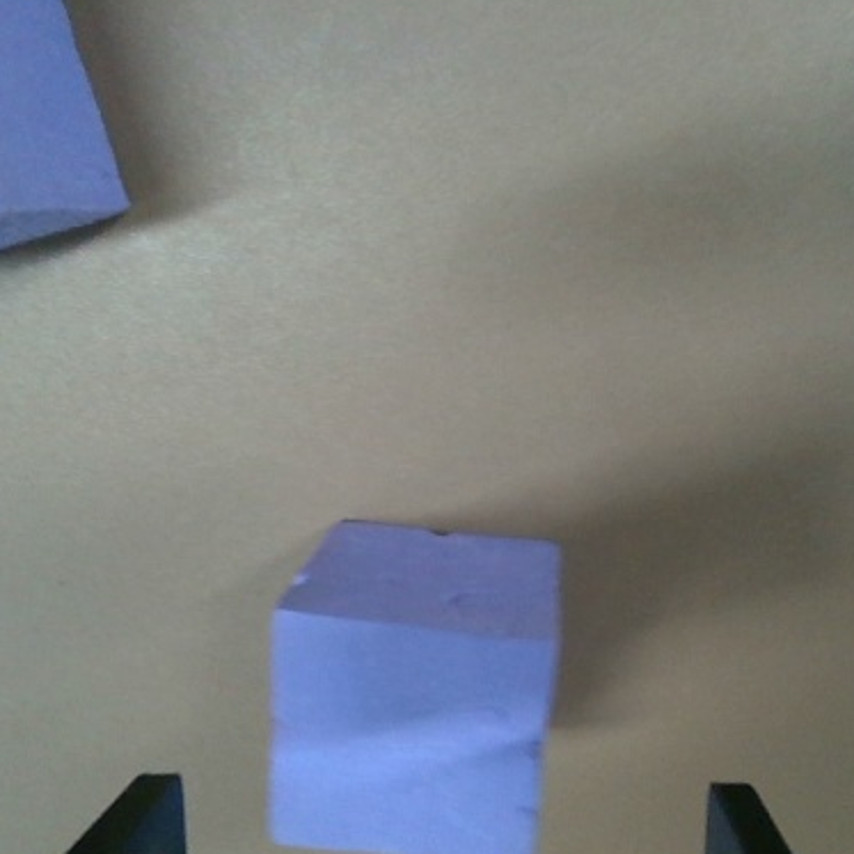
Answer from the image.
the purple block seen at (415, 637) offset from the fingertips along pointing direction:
1.0 inches
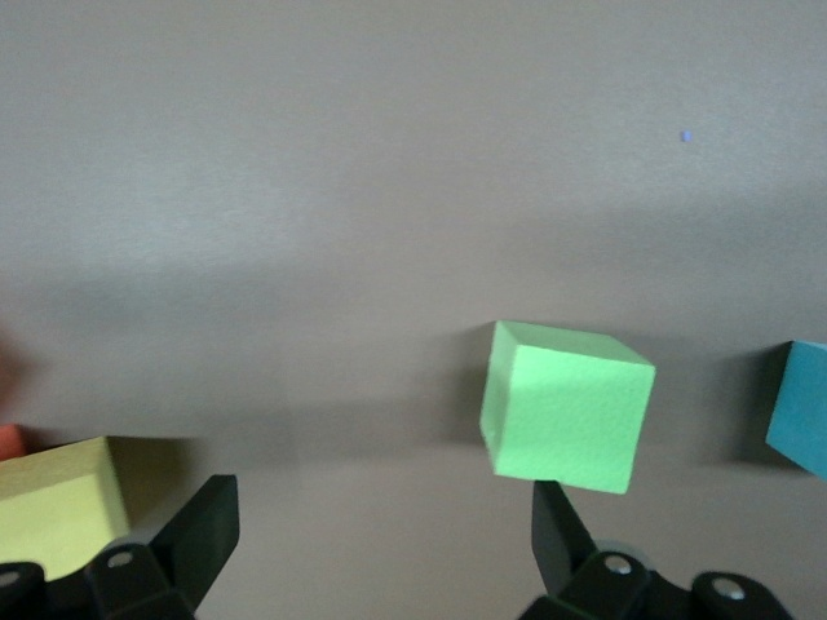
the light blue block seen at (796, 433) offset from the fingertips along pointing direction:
3.4 inches
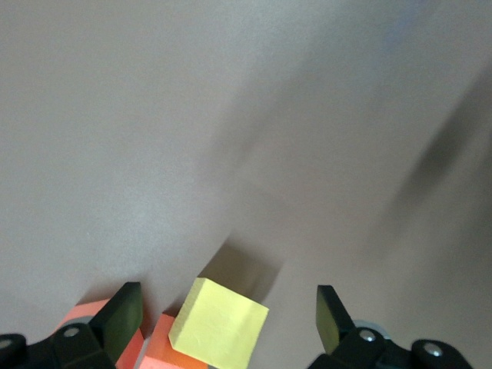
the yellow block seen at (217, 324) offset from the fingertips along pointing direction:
3.2 inches
